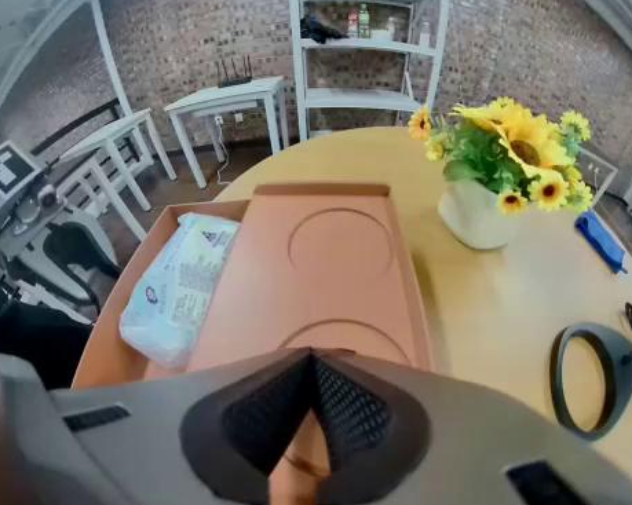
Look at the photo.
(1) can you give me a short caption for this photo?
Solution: gripper over an open box beside yellow flowers
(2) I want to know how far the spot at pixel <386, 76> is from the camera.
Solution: 60.7 in
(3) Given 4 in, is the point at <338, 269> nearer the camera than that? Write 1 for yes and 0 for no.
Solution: 0
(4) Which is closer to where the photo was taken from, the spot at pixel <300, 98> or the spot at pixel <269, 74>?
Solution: the spot at pixel <300, 98>
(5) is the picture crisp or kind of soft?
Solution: kind of soft, with wide-angle distortion
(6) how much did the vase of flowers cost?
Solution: can't tell from the photo
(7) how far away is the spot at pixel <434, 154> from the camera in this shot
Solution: 8.0 in
